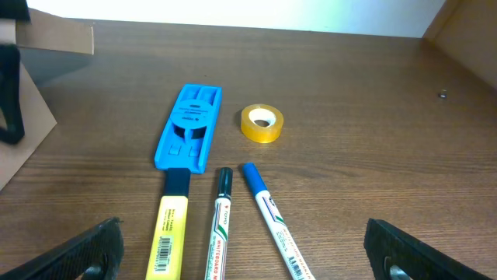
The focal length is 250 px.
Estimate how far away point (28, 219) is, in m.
0.222
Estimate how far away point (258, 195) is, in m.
0.249
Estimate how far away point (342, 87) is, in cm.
43.2
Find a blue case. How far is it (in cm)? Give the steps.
Pixel: (183, 148)
Edge pixels: (166, 122), (212, 133)
Size in the image = √((212 - 166)² + (133 - 122)²) = 47 px
Actual size ≈ 5.6 cm
Depth = focal length × actual size / size in the image = 250 × 5.6 / 47 = 29.8 cm
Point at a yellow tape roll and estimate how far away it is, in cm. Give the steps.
Pixel: (258, 112)
Edge pixels: (241, 123), (283, 123)
Size in the image = 283 - 241 = 42 px
Actual size ≈ 5.2 cm
Depth = focal length × actual size / size in the image = 250 × 5.2 / 42 = 31.0 cm
